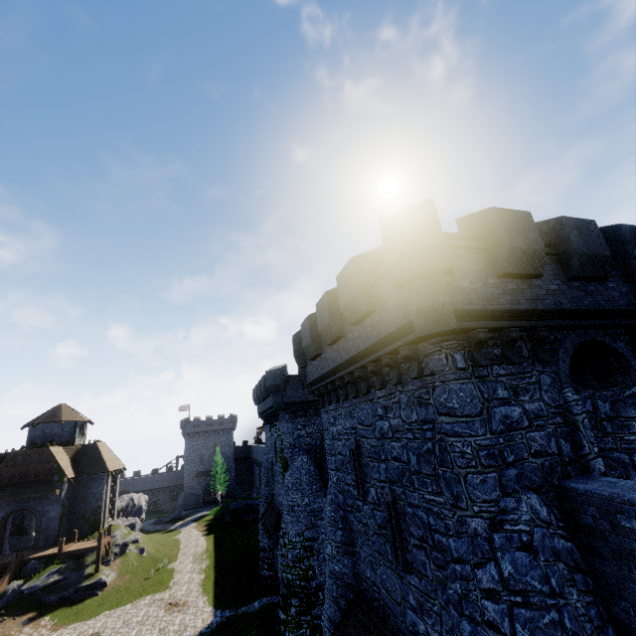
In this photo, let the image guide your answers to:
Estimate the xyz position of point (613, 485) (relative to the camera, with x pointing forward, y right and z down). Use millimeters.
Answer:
(6180, 5745, 3254)

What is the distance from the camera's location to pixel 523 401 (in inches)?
297

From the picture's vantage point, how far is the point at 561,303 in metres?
8.43

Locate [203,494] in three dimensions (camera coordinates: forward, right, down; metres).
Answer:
(65.69, -23.71, 36.44)

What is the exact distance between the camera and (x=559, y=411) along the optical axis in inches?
306

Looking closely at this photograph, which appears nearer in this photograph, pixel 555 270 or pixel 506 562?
pixel 506 562

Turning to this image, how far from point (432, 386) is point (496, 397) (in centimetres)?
140

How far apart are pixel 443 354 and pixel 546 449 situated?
3.12 m

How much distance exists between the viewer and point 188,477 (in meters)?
65.0

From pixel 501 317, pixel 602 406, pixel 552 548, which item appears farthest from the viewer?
pixel 602 406

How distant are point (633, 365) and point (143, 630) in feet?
105

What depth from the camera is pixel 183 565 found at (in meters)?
32.9

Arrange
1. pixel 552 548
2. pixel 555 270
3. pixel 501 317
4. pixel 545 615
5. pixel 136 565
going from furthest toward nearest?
pixel 136 565 > pixel 555 270 > pixel 501 317 > pixel 552 548 > pixel 545 615

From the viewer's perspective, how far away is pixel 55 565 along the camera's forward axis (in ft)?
89.0

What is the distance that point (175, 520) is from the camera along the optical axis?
53.2 meters

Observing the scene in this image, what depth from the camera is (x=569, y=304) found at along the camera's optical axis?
851cm

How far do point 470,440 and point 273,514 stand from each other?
24.3m

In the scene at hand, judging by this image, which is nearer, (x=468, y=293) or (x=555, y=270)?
(x=468, y=293)

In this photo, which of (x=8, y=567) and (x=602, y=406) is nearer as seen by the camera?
(x=602, y=406)

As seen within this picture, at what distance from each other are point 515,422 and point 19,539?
52.0 meters

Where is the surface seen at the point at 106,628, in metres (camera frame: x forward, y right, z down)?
(22.77, -15.12, 22.23)

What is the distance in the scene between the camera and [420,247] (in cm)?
737

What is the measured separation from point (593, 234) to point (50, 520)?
45607 millimetres
